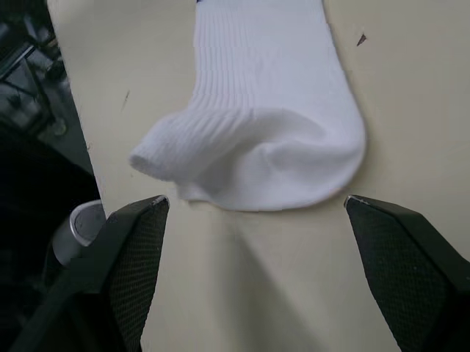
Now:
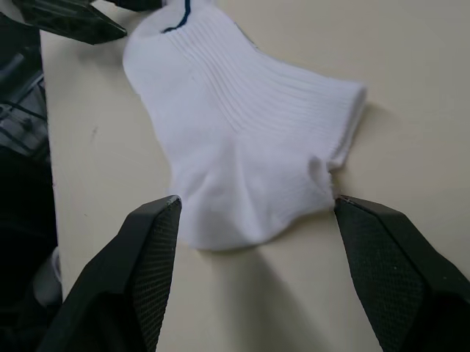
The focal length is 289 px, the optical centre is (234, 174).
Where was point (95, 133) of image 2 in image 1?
[124, 97]
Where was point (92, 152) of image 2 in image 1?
[124, 116]
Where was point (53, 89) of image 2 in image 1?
[69, 53]
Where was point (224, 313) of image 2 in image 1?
[299, 268]
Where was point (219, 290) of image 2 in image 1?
[292, 246]
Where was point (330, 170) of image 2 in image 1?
moved
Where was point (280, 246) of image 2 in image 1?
hidden
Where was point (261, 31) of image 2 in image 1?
out of view
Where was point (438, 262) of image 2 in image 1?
on the gripper
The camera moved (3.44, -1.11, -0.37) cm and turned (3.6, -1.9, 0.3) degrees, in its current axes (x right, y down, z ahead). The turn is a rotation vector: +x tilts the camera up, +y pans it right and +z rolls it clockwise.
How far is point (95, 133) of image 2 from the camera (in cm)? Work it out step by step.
Match in image 1: (124, 97)
Lens distortion: small
Without the rotation = (124, 97) rotated by (-3.6, 1.9, -0.3) degrees = (136, 117)
Shift in x = 136 - 95 = 41 px
Pixels from centre = 136 - 234 = -98 px
Depth = (focal length · move right - pixels from centre · move ahead) / shift = (289 · 3.44 - (-98) · (-0.37)) / 41 = (994.16 - 36.26) / 41 = 957.9 / 41 = 23.4 cm
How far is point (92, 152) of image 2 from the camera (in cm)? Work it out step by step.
Match in image 1: (124, 116)
Lens distortion: small
Without the rotation = (124, 116) rotated by (-3.6, 1.9, -0.3) degrees = (136, 136)
Shift in x = 136 - 92 = 44 px
Pixels from centre = 136 - 234 = -98 px
Depth = (focal length · move right - pixels from centre · move ahead) / shift = (289 · 3.44 - (-98) · (-0.37)) / 44 = (994.16 - 36.26) / 44 = 957.9 / 44 = 21.8 cm
